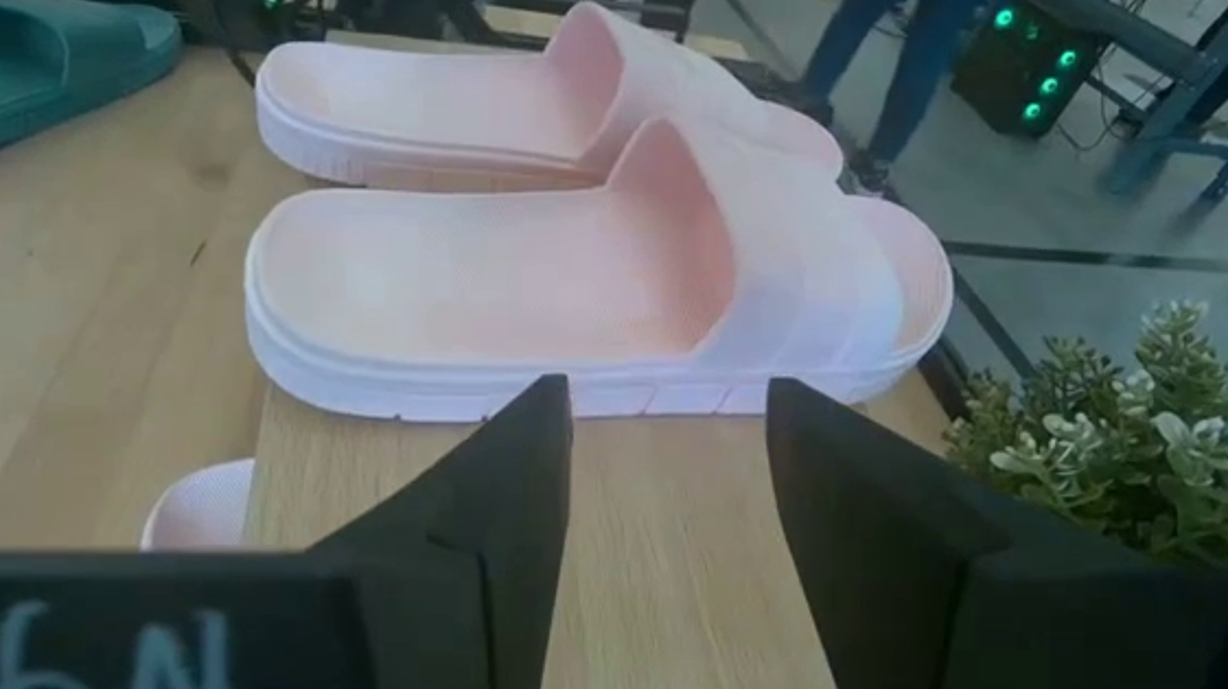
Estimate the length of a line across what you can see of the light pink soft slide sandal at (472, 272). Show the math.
True size ~ 19.2 cm
Endpoints: (245, 279), (889, 260)
Apparent size = sqrt((889 - 245)**2 + (279 - 260)**2) = 644 px
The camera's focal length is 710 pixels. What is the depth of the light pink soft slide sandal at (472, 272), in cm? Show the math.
Distance from the camera = focal length * true size / apparent size = 710 * 19.2 / 644 = 21.2 cm
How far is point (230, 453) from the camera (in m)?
0.35
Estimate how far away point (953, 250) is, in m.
2.36
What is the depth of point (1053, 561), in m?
0.06
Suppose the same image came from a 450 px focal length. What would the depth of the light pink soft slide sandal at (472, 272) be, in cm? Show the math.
Distance from the camera = focal length * true size / apparent size = 450 * 19.2 / 644 = 13.4 cm
